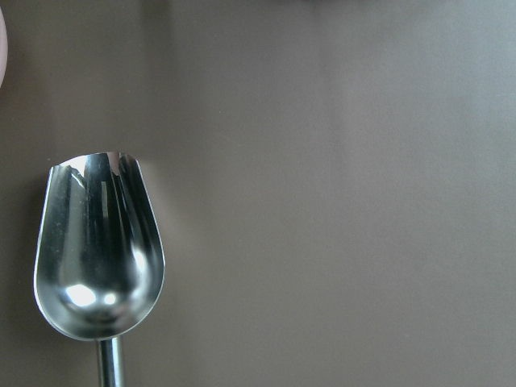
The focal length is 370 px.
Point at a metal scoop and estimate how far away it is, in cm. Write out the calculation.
Position in the image: (99, 272)
Endpoints: (91, 339), (113, 152)
Size in pixels = √((113 − 91)² + (339 − 152)²) = 188 px
Real size ≈ 14.8 cm
Depth = focal length × real size ÷ size in pixels = 370 × 14.8 ÷ 188 = 29.1 cm
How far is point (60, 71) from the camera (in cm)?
32.2
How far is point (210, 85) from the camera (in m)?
0.331
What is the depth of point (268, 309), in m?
0.332
